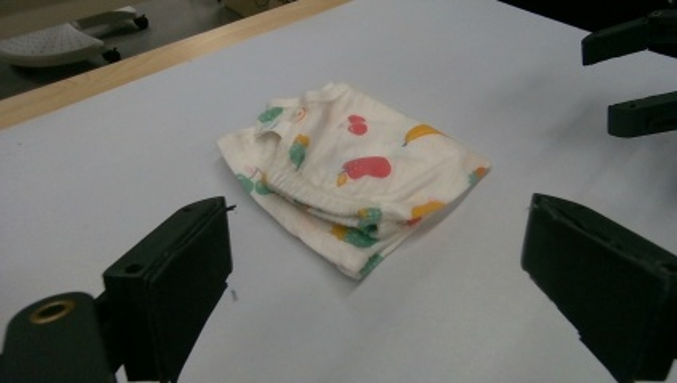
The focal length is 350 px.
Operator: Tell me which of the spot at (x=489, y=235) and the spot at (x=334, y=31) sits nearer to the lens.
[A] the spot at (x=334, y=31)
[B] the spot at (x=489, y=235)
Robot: B
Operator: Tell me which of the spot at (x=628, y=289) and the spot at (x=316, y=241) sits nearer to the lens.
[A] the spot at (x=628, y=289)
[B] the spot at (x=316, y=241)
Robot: A
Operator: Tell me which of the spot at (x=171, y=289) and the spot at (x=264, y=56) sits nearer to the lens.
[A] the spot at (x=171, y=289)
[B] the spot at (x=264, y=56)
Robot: A
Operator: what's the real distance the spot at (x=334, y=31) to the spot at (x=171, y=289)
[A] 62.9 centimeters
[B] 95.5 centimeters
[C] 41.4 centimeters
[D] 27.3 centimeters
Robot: C
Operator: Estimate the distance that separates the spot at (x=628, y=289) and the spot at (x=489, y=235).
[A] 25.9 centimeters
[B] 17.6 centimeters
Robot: B
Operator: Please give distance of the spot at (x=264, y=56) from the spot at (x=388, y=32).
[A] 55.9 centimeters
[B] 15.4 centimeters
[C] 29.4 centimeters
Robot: B
